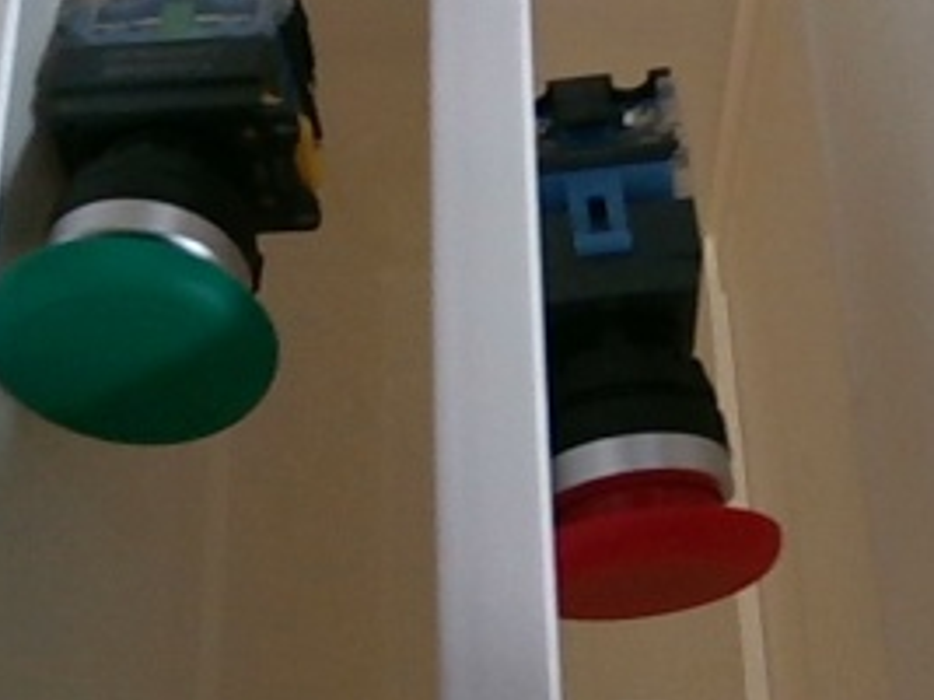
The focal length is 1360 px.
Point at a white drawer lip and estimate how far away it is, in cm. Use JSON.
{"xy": [498, 292], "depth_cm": 15.8}
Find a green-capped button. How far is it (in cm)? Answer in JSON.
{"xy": [131, 313], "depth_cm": 17.4}
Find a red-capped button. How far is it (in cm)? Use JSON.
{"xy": [659, 484], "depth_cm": 18.4}
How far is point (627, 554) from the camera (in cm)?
18.1
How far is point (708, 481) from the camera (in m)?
0.185
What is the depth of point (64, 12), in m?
0.205
